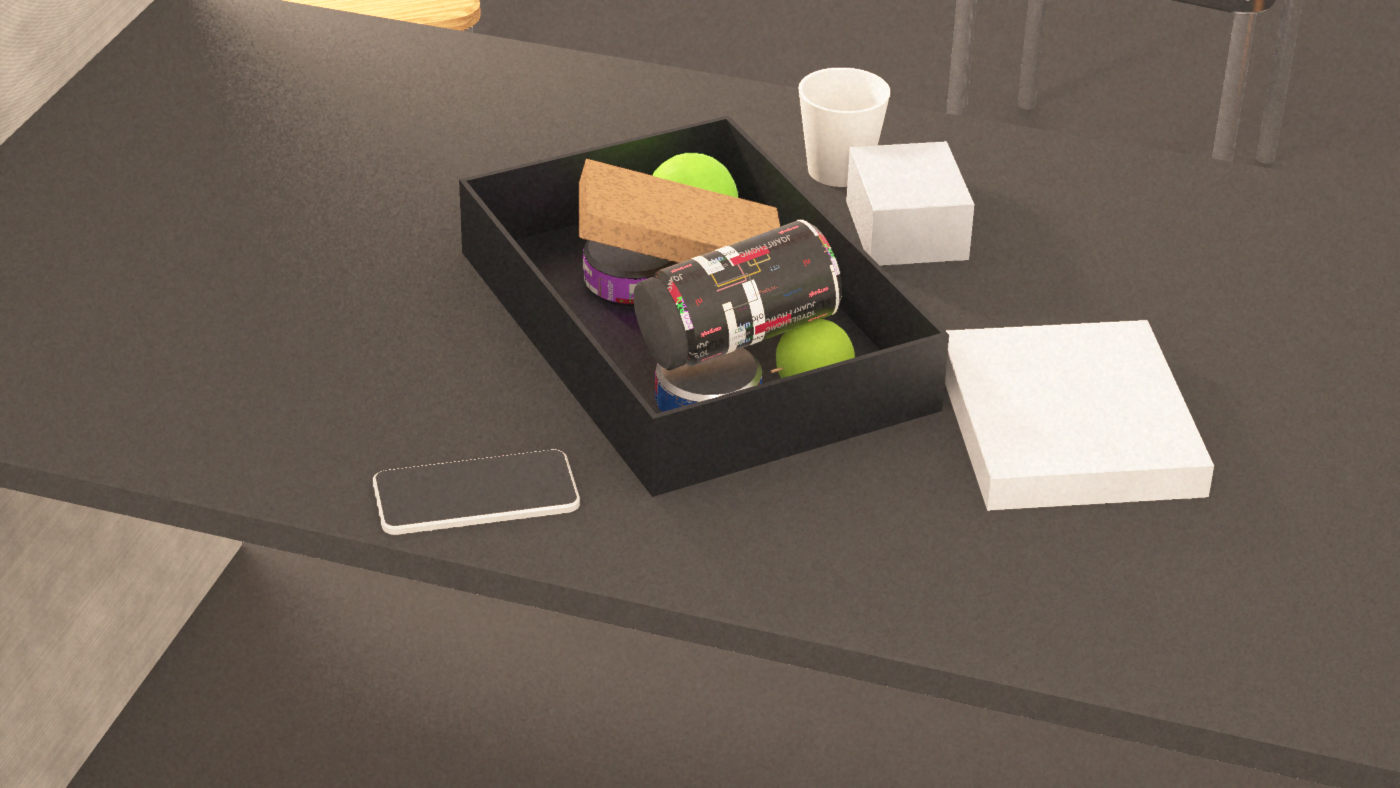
Camera distance of the cup seen at x=840, y=119 in m? -> About 2.28 meters.
Could you work out the distance between the cup seen at x=840, y=119 and the jar seen at x=738, y=295 in m? -> About 0.36 meters.
Which is the closer of the two, the spot at pixel x=237, y=606 or the box seen at x=909, y=203? -> The box seen at x=909, y=203.
Taking depth into account, what's the distance between the box seen at x=909, y=203 and the spot at pixel x=101, y=401 in m? -> About 0.70 meters.
How far does the spot at pixel x=101, y=401 lie from the point of view of this shot in m? -> About 2.05 meters.
